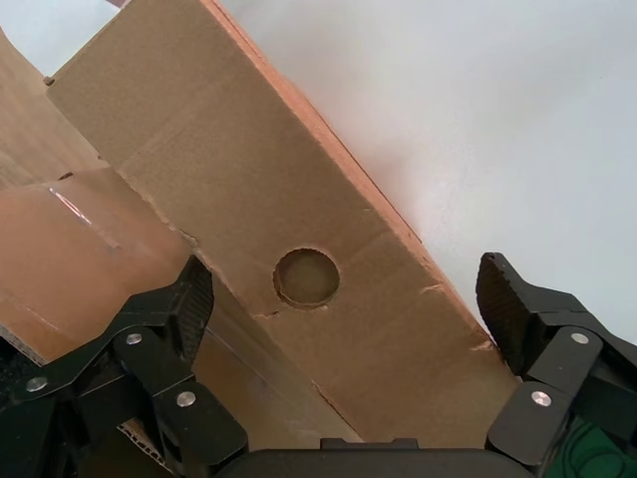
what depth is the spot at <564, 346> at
Looks like 4.1 in.
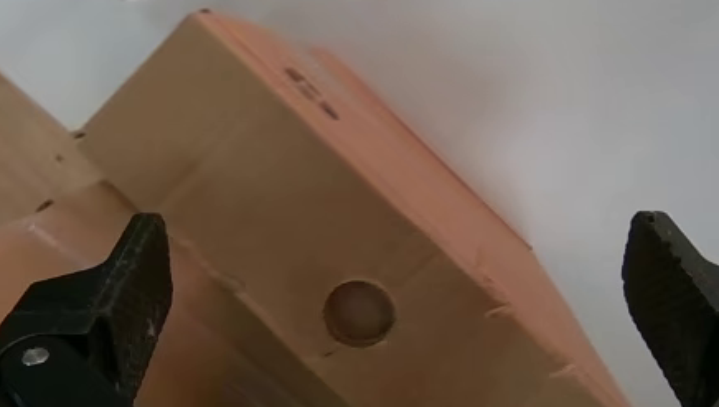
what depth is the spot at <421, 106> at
Looks like 15.6 in.
